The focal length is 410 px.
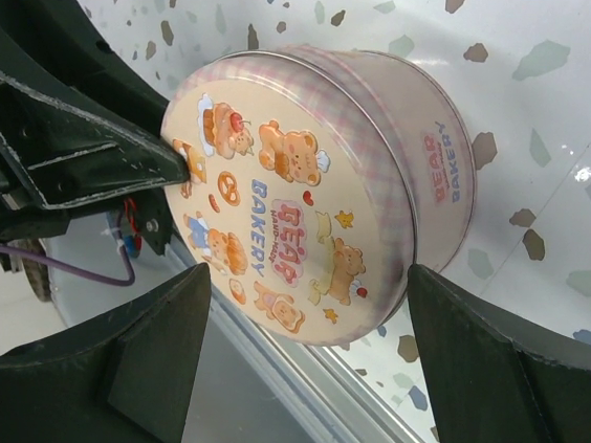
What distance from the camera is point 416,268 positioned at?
14.0cm

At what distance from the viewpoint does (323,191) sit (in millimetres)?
147

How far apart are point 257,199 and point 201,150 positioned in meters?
0.04

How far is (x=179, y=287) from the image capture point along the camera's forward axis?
0.386 feet

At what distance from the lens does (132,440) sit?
0.09 metres

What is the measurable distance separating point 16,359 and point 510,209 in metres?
0.18

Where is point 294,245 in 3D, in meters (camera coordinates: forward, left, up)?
(0.168, 0.000, -0.010)

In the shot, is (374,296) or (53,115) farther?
(53,115)

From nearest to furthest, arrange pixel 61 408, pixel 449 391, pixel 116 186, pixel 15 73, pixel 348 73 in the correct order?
pixel 61 408 < pixel 449 391 < pixel 348 73 < pixel 15 73 < pixel 116 186

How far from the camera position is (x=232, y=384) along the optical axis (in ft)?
1.32

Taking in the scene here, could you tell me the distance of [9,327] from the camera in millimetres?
2607

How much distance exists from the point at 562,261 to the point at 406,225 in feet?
0.25

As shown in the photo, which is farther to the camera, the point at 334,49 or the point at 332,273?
the point at 334,49

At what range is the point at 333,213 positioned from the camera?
0.15m

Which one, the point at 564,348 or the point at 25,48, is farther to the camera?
the point at 25,48

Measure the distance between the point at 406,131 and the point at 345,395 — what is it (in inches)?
8.26

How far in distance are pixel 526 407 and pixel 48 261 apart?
1.381 ft

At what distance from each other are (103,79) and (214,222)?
9.7cm

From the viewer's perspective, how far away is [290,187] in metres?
0.16

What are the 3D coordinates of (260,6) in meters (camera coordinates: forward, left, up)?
(0.254, 0.021, 0.132)

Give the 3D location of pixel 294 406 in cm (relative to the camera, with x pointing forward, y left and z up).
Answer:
(33.3, 0.0, -15.1)

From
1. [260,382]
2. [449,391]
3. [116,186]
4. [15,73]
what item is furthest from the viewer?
[260,382]

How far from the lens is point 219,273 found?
0.709 feet
